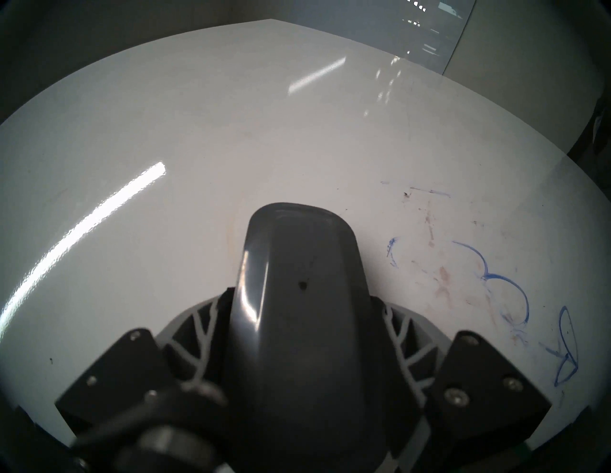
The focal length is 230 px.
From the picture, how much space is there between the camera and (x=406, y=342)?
0.083 m

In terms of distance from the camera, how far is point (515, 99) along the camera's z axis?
1250 millimetres

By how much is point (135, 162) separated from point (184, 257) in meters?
0.100

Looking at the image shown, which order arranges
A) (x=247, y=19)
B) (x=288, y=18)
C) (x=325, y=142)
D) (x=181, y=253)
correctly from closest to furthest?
(x=181, y=253)
(x=325, y=142)
(x=288, y=18)
(x=247, y=19)

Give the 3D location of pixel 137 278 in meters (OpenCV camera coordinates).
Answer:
(-0.090, 0.024, 0.115)

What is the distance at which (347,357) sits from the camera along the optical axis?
0.255ft

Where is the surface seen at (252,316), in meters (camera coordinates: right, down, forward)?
(-0.018, 0.029, 0.080)

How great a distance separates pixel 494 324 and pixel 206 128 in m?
0.279

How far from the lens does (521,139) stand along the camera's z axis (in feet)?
1.271

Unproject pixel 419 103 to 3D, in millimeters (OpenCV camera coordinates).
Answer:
(187, -213, 348)

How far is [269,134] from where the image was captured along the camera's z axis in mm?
216

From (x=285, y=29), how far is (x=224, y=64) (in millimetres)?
362

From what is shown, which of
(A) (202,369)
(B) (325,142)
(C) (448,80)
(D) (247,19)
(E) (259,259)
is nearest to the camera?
(A) (202,369)

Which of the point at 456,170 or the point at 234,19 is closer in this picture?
the point at 456,170

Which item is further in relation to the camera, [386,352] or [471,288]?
[471,288]

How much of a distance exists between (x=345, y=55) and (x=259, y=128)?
0.383 m

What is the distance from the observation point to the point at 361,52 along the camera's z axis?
494 mm

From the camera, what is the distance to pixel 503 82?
4.026 feet

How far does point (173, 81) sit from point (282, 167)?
21.1 centimetres

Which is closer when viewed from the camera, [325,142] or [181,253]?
[181,253]

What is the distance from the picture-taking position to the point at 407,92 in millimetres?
369

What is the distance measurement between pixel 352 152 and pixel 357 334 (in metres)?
0.182

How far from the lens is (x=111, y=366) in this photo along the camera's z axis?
0.169ft
